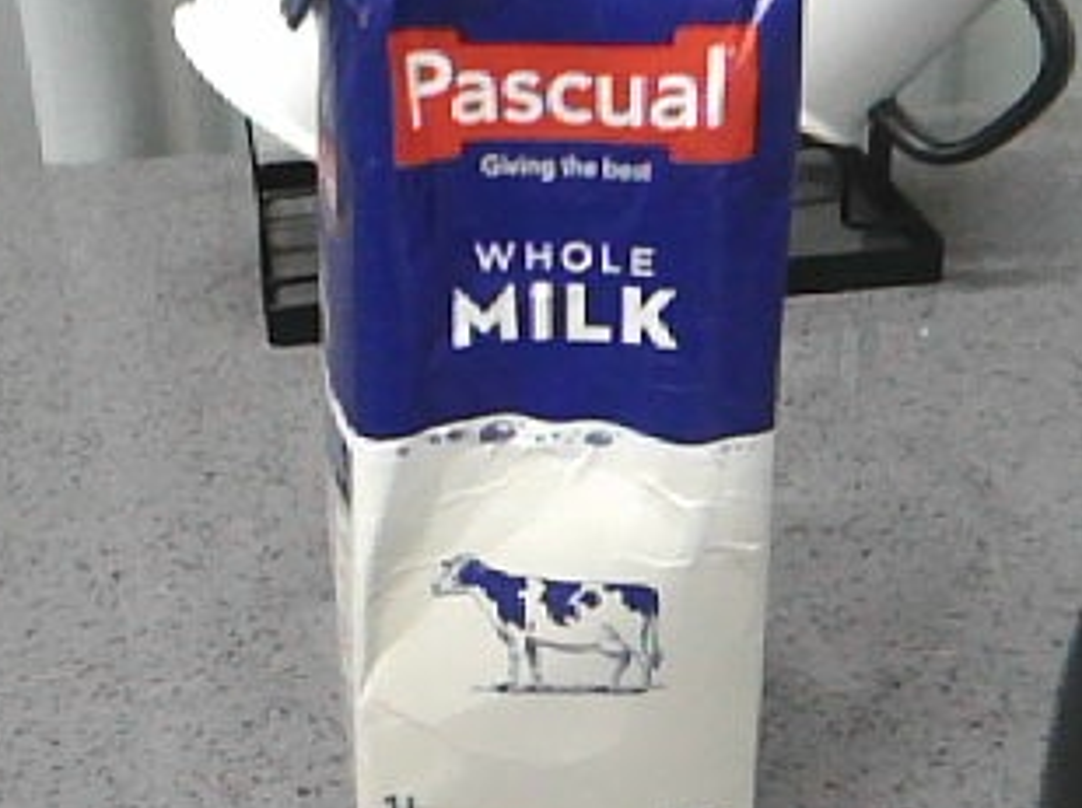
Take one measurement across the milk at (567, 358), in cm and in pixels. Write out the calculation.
Physical size ≈ 7.2 cm
Endpoints: (325, 366), (777, 352)
Size in pixels = √((777 - 325)² + (366 - 352)²) = 452 px
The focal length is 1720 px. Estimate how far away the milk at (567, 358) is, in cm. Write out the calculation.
Distance = focal length × physical size / size in pixels = 1720 × 7.2 / 452 = 27.4 cm
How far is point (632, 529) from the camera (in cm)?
28.3
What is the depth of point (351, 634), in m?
0.295
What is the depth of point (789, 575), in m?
0.434
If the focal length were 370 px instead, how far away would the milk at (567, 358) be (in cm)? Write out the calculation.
Distance = focal length × physical size / size in pixels = 370 × 7.2 / 452 = 5.9 cm
